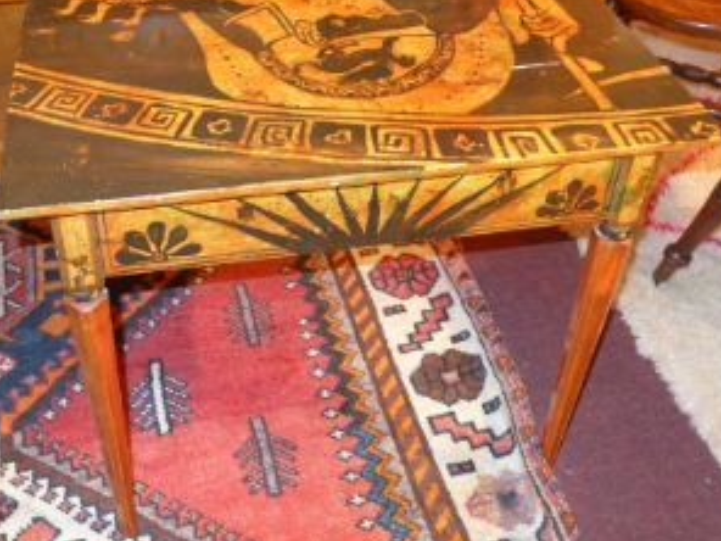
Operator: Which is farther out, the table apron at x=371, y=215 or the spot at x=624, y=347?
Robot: The farther one is the spot at x=624, y=347.
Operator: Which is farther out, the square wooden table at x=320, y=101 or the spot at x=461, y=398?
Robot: The farther one is the spot at x=461, y=398.
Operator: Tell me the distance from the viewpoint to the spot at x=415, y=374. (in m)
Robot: Approximately 1.765 m.
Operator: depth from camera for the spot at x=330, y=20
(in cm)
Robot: Around 149.2 cm.
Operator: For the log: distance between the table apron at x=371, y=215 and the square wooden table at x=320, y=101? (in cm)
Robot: 13.2 cm or so.
